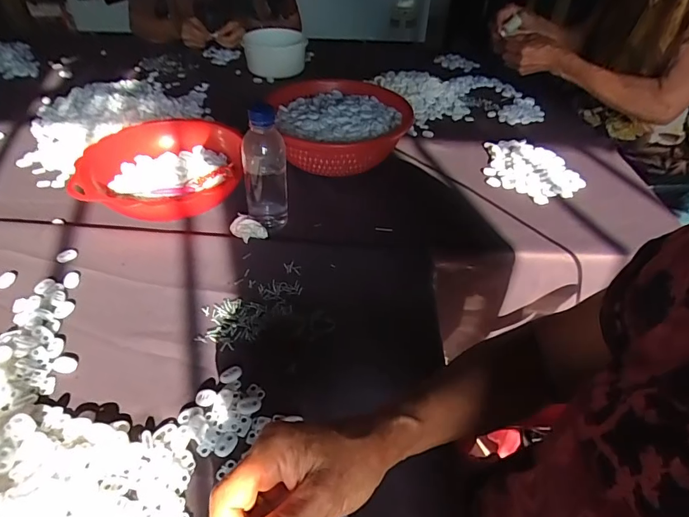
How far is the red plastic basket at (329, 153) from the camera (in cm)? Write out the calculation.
Opposite edges: (278, 117), (413, 117)
Actual size ≈ 24.2 cm
Size in pixels = 413 - 278 = 135 px
Focal length ≈ 430 px
Distance from the camera = focal length × actual size / size in pixels = 430 × 24.2 / 135 = 77.1 cm
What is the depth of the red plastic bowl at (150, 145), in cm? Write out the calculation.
Opposite edges: (71, 175), (242, 175)
Actual size ≈ 26.0 cm
Size in pixels = 242 - 71 = 171 px
Distance from the camera = focal length × actual size / size in pixels = 430 × 26.0 / 171 = 65.4 cm
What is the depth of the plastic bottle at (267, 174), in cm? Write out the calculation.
Opposite edges: (259, 103), (270, 228)
Actual size ≈ 17.3 cm
Size in pixels = √((270 - 259)² + (228 - 103)²) = 125 px
Distance from the camera = focal length × actual size / size in pixels = 430 × 17.3 / 125 = 59.5 cm
